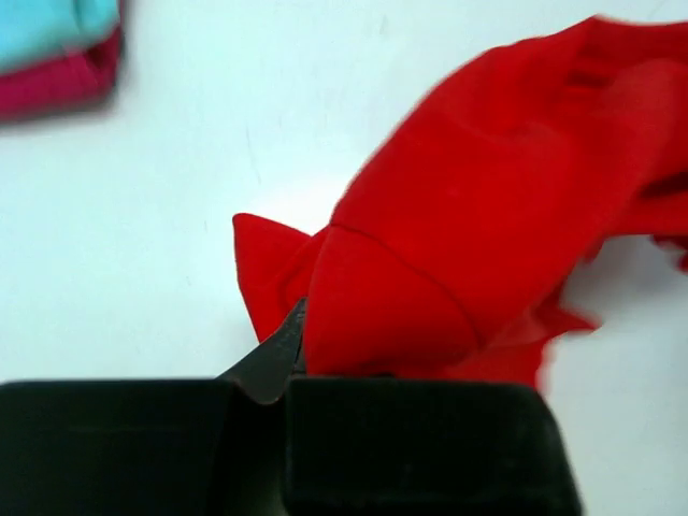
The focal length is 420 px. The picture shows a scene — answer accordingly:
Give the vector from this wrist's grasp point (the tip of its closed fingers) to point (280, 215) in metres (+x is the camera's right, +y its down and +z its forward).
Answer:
(-0.046, -0.059, 0.237)

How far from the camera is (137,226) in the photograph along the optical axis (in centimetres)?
39.0

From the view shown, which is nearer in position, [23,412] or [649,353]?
[23,412]

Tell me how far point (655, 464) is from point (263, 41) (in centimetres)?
51.4

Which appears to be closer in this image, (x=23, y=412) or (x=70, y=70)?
(x=23, y=412)

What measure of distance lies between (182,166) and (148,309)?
0.14 meters

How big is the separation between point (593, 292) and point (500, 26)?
0.27 meters

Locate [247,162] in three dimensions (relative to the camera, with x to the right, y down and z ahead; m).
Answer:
(-0.082, -0.093, 0.395)

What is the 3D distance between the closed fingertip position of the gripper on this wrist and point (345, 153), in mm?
271

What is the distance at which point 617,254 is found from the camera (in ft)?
1.22

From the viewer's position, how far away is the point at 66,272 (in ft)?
1.26

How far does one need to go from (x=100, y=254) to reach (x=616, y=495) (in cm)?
49.0

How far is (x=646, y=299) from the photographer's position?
36.4 cm

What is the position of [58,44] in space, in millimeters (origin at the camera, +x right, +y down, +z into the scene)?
(-230, -180, 346)

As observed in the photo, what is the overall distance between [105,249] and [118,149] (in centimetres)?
9.8

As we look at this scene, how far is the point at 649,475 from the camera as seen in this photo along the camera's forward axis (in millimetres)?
343

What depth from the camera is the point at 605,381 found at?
0.35 m

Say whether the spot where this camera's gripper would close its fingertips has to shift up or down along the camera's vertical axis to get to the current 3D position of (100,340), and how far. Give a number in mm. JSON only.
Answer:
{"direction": "down", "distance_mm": 53}

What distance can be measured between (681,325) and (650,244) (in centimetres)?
7.3

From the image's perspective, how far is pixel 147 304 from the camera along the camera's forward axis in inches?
14.87

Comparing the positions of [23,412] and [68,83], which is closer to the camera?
[23,412]

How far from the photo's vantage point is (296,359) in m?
0.09

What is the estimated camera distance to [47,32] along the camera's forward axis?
341 mm

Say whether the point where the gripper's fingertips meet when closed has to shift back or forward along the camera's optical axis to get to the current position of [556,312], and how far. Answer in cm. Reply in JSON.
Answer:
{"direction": "forward", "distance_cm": 21.0}

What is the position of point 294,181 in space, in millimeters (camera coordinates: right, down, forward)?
(-39, -75, 391)
